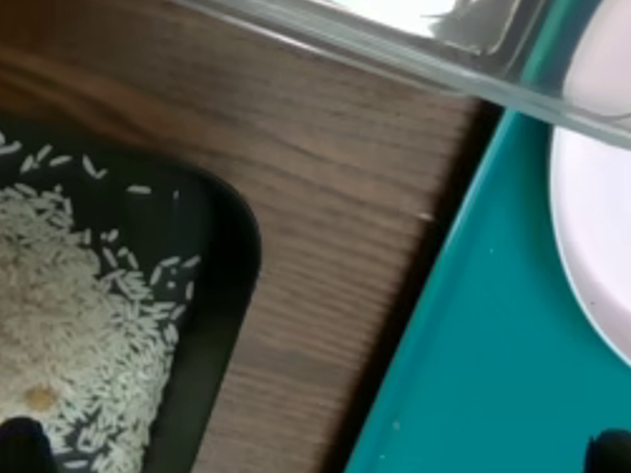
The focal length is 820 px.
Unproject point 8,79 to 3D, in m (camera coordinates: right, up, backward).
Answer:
(-0.093, 0.048, -0.244)

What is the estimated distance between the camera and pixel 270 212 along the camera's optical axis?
0.889 ft

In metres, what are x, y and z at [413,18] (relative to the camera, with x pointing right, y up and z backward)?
(0.031, 0.069, -0.256)

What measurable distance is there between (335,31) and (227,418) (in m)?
0.172

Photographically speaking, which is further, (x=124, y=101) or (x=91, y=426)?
(x=91, y=426)

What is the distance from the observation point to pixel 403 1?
0.254 m

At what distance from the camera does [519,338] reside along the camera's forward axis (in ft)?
0.977

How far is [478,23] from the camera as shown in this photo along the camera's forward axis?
0.854 ft

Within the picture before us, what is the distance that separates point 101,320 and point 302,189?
77mm

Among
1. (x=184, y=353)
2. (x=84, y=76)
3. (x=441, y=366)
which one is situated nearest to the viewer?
(x=84, y=76)

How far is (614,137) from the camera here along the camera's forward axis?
0.173m

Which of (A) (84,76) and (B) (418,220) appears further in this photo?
(B) (418,220)

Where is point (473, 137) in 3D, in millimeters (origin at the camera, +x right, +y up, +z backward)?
(54, 34, -278)

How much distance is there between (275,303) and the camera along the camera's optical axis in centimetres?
28.0

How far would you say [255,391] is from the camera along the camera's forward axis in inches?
11.32

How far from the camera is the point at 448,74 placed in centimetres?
16.1

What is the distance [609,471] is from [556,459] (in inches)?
9.46

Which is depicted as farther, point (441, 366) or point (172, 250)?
point (441, 366)

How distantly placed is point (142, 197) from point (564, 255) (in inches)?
5.55

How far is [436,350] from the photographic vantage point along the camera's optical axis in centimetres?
29.3

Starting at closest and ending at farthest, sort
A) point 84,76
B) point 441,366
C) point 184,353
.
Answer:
1. point 84,76
2. point 184,353
3. point 441,366

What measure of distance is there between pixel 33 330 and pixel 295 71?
4.59 inches

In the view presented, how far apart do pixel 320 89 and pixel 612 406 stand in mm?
165
